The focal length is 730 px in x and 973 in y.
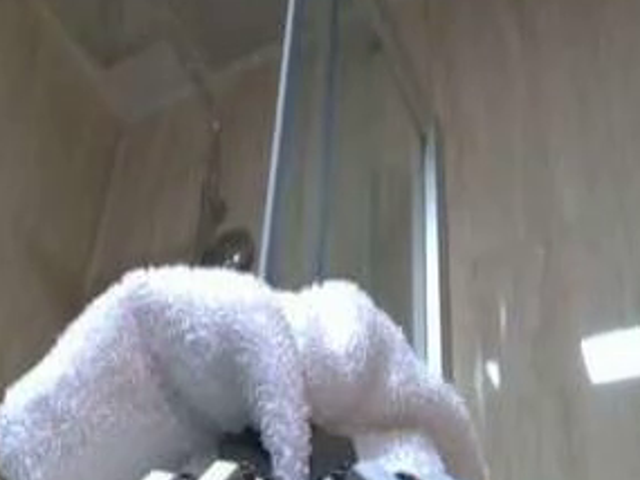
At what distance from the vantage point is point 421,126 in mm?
1413

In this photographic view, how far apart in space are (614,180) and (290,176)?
0.60m

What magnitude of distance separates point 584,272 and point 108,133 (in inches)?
50.35

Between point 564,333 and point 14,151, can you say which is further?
point 14,151

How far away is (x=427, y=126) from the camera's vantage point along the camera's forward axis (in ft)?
4.66

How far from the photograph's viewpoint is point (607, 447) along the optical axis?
1060 mm

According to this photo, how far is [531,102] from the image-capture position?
4.552ft

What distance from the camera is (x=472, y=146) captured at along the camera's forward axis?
1409mm

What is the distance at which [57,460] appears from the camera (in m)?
0.22

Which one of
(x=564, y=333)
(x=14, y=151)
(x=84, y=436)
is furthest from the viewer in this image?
(x=14, y=151)

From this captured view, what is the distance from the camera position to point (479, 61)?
149.3cm

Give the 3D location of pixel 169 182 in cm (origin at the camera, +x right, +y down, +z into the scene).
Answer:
(-37.8, -10.8, 178.5)

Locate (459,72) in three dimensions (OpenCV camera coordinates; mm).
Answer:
(278, -256, 1509)

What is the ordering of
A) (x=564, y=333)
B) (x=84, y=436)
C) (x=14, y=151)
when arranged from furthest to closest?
(x=14, y=151) → (x=564, y=333) → (x=84, y=436)

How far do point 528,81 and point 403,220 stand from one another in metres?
0.33

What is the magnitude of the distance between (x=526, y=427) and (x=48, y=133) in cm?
123.0

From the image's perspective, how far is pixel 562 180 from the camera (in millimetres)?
1287

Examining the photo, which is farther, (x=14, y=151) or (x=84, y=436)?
(x=14, y=151)

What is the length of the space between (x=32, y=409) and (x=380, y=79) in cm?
116.1

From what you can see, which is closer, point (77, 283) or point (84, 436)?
point (84, 436)

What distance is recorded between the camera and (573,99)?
4.420ft

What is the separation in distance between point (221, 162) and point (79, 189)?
1.278 feet

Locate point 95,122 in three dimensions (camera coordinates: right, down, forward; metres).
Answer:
(-0.607, -0.239, 1.904)
